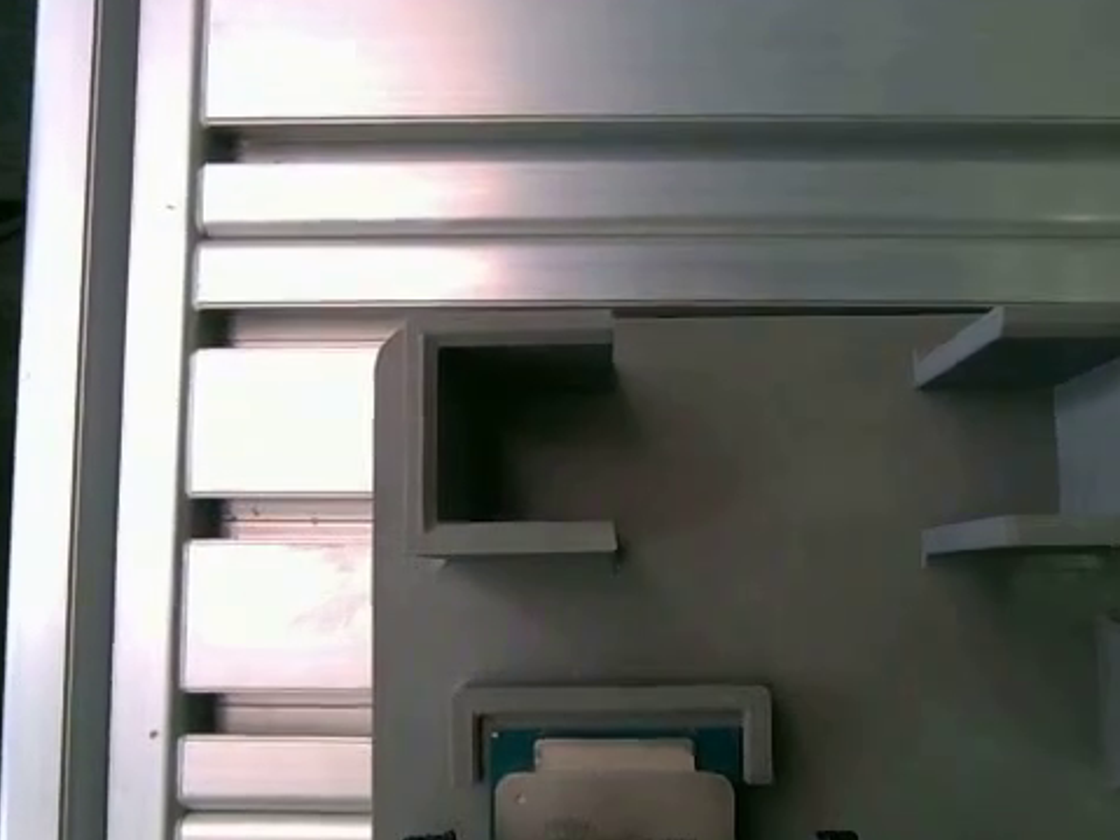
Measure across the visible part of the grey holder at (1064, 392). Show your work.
Actual size ≈ 3.7 cm
Opposite edges: (1060, 309), (1073, 545)
Size in the image = √((1073 − 1060)² + (545 − 309)²) = 236 px
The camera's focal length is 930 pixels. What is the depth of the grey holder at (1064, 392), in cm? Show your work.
Distance from the camera = focal length × actual size / size in the image = 930 × 3.7 / 236 = 14.6 cm
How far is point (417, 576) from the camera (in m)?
0.18
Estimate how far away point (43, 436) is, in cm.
19.3
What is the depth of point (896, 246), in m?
0.19
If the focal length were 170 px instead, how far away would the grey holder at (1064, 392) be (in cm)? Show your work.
Distance from the camera = focal length × actual size / size in the image = 170 × 3.7 / 236 = 2.7 cm
